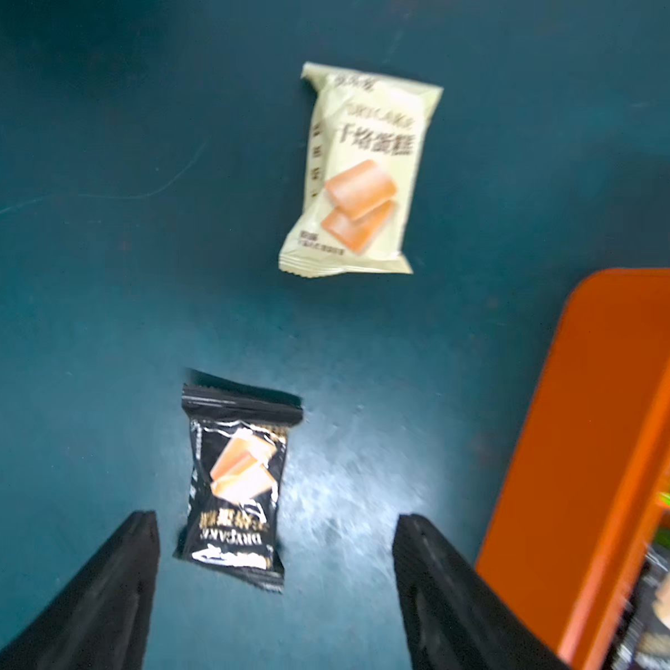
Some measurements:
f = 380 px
Input: Cropping steadily from the left border, which object starts losing pixels first: the pale yellow packet located at 357,173 or the black packet located at 238,482? Format: JSON
Output: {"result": "the black packet"}
Input: If a strip of tape covers one side edge of the picture far enough to hide the pale yellow packet located at 357,173 but not the black packet located at 238,482, which edge is it on: left or right? Format: JSON
Output: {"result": "right"}
